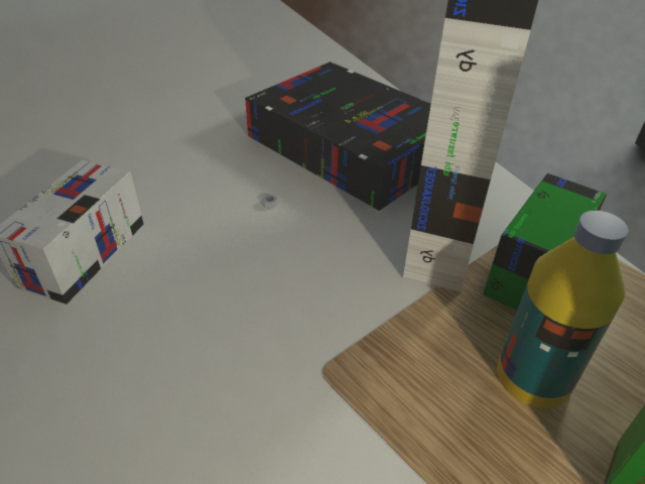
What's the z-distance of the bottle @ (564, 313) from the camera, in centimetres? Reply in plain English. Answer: Relative to the camera, the bottle @ (564, 313) sits at a depth of 38.6 cm.
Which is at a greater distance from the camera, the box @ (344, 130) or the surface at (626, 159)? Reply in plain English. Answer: In terms of distance to the camera, between the box @ (344, 130) and the surface at (626, 159) the larger belongs to the surface at (626, 159).
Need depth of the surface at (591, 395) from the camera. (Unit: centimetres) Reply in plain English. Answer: The distance from the camera to the surface at (591, 395) comes out to 46.6 cm.
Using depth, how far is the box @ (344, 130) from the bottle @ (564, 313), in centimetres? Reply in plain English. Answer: From the box @ (344, 130) to the bottle @ (564, 313) it is 36.9 cm.
